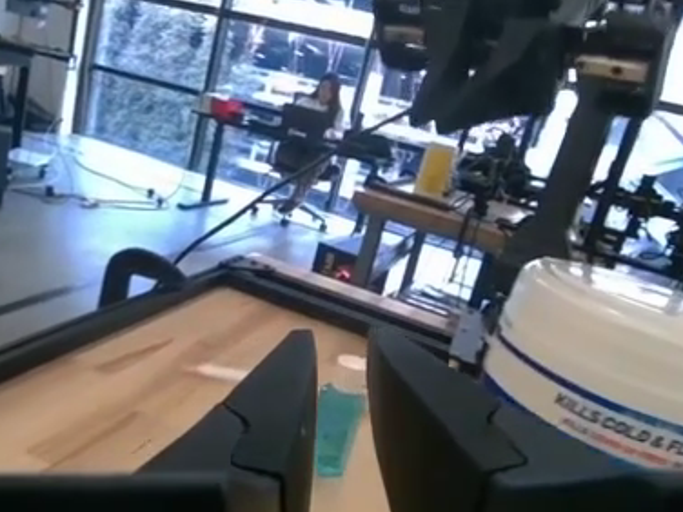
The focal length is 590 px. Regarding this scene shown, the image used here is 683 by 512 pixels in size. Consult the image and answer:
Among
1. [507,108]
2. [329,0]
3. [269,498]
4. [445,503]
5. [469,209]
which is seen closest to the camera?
[269,498]

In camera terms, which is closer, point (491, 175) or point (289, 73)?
point (491, 175)

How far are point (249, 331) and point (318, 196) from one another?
150.70 inches

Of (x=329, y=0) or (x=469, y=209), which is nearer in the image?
(x=469, y=209)

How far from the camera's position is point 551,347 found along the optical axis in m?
0.236

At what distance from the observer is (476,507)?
0.206 feet

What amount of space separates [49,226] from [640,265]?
305.2 centimetres

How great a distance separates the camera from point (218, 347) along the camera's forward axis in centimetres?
59.1

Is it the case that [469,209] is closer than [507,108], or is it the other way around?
[507,108]

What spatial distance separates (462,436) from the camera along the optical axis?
0.221ft

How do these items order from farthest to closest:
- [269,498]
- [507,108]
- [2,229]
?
[2,229]
[507,108]
[269,498]

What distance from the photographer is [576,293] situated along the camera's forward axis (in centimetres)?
23.9

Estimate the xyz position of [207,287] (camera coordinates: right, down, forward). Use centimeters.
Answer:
(-17.0, 4.0, 73.2)

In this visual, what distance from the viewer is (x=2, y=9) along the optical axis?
3643 mm

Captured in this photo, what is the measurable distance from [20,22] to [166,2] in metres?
1.501

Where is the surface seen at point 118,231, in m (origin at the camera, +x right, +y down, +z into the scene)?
(-1.414, -0.156, 3.619)

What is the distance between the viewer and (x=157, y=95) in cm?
507.1

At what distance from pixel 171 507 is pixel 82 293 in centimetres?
284.5

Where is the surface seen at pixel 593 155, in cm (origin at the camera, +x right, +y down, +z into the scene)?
(26.4, -10.7, 64.1)

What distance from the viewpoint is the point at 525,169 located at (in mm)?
1968

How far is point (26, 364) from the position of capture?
0.453 meters

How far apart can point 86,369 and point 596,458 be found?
48.7 cm

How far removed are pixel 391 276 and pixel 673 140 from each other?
7.678 ft
